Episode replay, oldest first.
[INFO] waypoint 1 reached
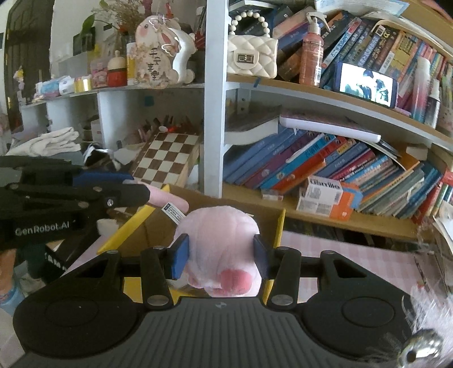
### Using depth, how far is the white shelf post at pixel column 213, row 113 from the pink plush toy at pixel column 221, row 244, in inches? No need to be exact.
~13 in

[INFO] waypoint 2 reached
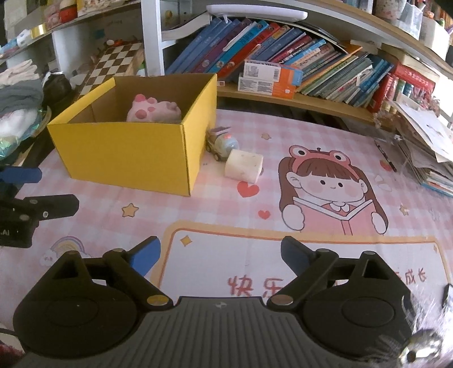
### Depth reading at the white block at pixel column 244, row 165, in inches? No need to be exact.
~12 in

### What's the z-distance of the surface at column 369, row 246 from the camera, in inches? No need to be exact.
~10 in

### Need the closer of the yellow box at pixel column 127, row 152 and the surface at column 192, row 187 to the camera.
the yellow box at pixel column 127, row 152

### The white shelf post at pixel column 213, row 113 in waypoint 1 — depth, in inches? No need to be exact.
~16 in

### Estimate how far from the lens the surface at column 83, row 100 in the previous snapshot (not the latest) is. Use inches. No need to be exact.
~32 in

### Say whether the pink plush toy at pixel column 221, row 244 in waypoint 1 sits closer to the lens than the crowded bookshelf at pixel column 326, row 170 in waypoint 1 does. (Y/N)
Y

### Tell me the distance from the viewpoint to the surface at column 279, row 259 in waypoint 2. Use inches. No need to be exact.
~9 in

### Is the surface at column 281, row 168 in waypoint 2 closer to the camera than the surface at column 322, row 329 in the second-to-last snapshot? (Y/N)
N

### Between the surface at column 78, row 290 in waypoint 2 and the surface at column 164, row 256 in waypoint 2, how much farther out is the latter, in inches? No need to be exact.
~7 in

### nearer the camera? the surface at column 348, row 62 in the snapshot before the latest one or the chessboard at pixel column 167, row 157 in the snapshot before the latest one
the surface at column 348, row 62 in the snapshot before the latest one

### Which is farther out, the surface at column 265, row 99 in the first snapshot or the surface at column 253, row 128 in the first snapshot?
the surface at column 265, row 99 in the first snapshot

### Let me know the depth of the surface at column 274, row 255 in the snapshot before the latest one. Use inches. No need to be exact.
~4 in

